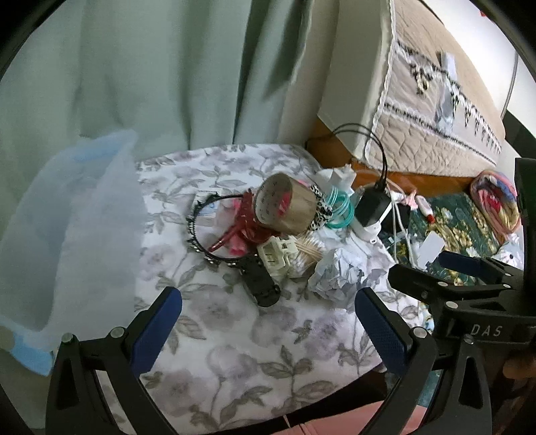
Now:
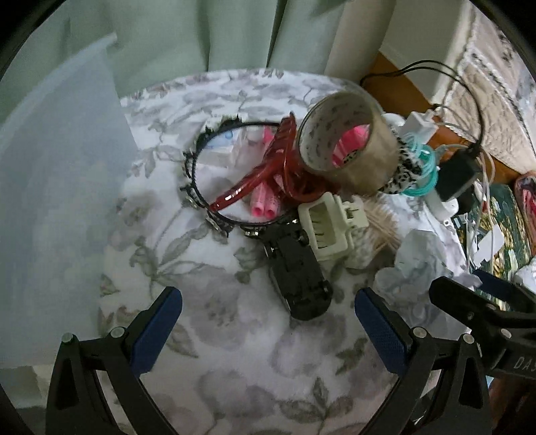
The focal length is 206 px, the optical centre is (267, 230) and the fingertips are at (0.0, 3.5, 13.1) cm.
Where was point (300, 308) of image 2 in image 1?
[262, 299]
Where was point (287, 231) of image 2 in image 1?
[251, 260]
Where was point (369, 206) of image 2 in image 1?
[301, 240]
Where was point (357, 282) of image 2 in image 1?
[299, 287]
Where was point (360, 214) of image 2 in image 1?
[291, 245]
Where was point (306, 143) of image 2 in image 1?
[259, 208]
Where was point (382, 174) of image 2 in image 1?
[306, 219]
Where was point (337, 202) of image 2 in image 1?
[277, 241]
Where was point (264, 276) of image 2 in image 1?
[241, 287]
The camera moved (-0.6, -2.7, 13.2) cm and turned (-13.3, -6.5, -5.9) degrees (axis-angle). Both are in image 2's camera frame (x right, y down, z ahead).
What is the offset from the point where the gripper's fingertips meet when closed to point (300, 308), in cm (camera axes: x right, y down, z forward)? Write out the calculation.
Match in image 1: (262, 299)
Lens distortion: small
With the camera's turn undone = (262, 299) rotated by (13.3, 6.5, 5.9) degrees = (281, 249)
Parallax in y = 249 - 308 = -59 px
Pixels from centre = 249 - 230 = 19 px
Depth = (focal length * move down - pixels from centre * move ahead) / parallax = (206 * (-2.7) - 19 * 13.2) / (-59) = (-556.2 - 250.8) / (-59) = -807 / (-59) = 13.7 cm
Right of the camera: about 2.4 cm
Down from the camera: about 5.5 cm
From the fingertips = (right, down, depth) - fingertips = (2.4, 5.5, 13.7) - (0.0, 3.5, 13.1) = (2.4, 2.0, 0.6) cm
Would the fingertips close on that exact spot? no
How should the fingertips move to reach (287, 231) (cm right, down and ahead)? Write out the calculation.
Match in image 1: (251, 260)
Lens distortion: too large to triangulate
Estimated depth: about 16.6 cm
Right of the camera = (x - centre x) * depth / focal length = (287 - 267) * 16.6 / 206 = 1.6 cm
Down from the camera = (y - centre y) * depth / focal length = (231 - 230) * 16.6 / 206 = 0.1 cm
From the fingertips = (right, down, depth) - fingertips = (1.6, 0.1, 16.6) - (0.0, 3.5, 13.1) = (1.6, -3.4, 3.5) cm
Would the fingertips close on that exact spot? no
